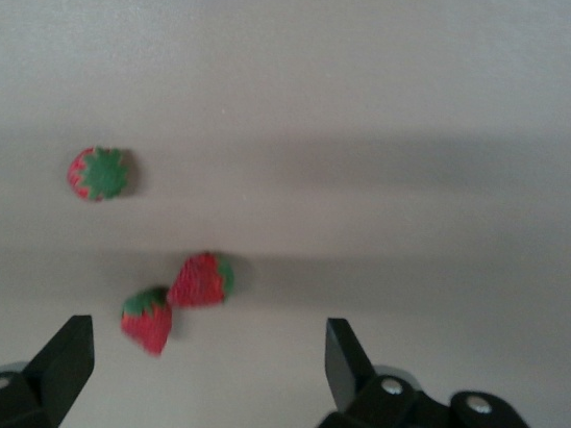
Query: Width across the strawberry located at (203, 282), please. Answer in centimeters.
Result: Best guess: 3.4cm.
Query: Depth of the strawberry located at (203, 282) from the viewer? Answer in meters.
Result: Somewhere near 0.233m.
